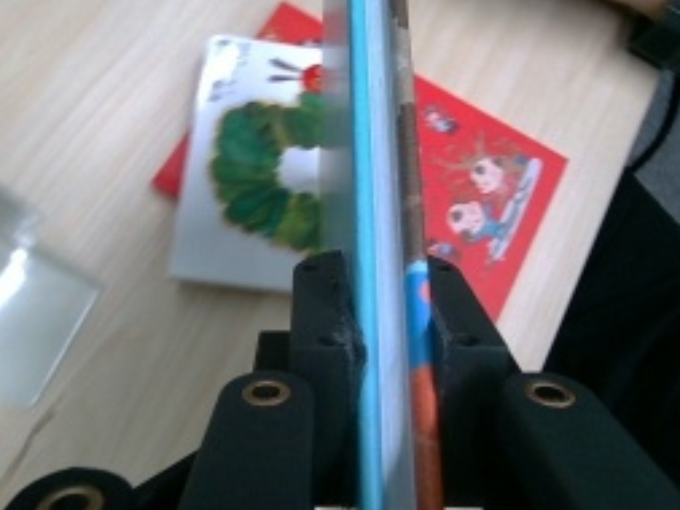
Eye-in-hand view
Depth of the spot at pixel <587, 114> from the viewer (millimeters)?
approx. 466 millimeters
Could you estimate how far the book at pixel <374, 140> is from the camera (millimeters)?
approx. 96 millimeters
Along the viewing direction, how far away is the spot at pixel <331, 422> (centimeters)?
approx. 7.8 centimeters
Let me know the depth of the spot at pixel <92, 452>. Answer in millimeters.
approx. 339 millimeters
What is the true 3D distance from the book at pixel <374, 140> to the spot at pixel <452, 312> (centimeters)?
approx. 3.1 centimeters
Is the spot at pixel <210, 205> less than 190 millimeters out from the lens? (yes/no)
no
